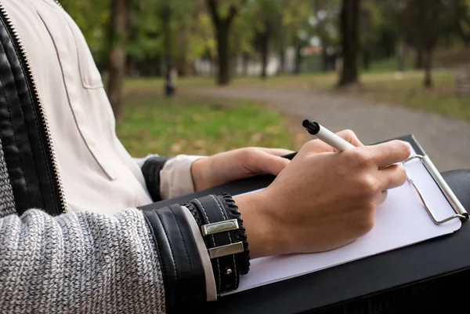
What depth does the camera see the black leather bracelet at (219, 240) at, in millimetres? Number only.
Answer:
590
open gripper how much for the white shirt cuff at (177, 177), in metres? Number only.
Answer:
0.053
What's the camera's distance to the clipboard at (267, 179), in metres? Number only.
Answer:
0.750
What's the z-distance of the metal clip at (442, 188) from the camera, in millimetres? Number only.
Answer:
674
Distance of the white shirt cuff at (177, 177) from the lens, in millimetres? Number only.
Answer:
857
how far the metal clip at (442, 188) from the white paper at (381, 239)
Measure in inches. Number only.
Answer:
3.2
